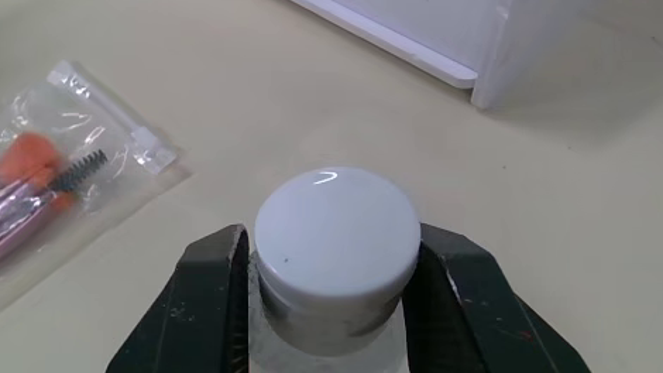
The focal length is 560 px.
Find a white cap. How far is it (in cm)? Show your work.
Pixel: (337, 231)
Edges: (337, 168), (337, 352)
Apparent size = 352 − 168 = 184 px
Physical size ≈ 2.9 cm
Depth = focal length × physical size ÷ apparent size = 560 × 2.9 ÷ 184 = 8.8 cm
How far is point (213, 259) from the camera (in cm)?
8.0
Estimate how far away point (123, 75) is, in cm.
26.0
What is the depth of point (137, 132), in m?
0.236
